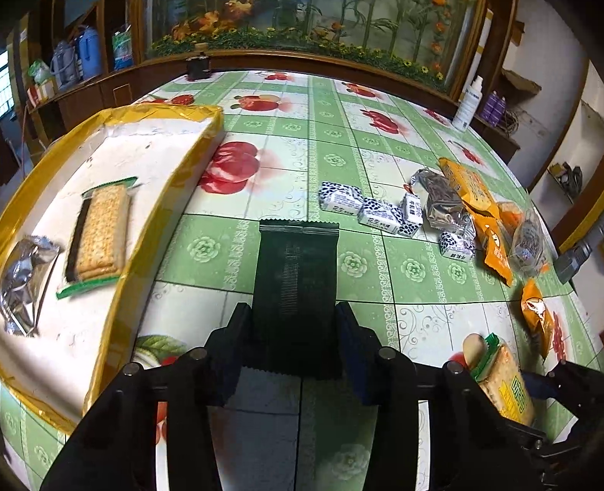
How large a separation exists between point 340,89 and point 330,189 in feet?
1.32

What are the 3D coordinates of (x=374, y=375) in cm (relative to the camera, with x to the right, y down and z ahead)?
(2.6, 4.5, 7.1)

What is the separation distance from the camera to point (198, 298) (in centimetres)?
12.8

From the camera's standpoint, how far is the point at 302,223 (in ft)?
0.50

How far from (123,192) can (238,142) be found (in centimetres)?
13.4

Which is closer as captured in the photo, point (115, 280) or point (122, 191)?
point (115, 280)

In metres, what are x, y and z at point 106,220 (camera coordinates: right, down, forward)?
(-0.137, -0.018, 0.124)

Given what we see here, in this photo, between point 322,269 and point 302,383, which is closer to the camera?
point 302,383

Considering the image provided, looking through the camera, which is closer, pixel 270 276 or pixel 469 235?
pixel 270 276

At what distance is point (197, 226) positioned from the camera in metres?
0.16

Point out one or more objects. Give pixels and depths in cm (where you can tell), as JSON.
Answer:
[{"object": "dark wooden sideboard", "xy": [92, 95]}, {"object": "round table", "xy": [418, 317], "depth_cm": 14.3}]

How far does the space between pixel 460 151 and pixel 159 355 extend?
1.723 feet

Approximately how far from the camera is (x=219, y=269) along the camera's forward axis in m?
0.14

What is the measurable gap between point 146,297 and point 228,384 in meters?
0.08

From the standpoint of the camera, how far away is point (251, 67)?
2.983 feet

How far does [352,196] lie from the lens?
0.18 m

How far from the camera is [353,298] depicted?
145mm

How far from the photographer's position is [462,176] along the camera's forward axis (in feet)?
0.81
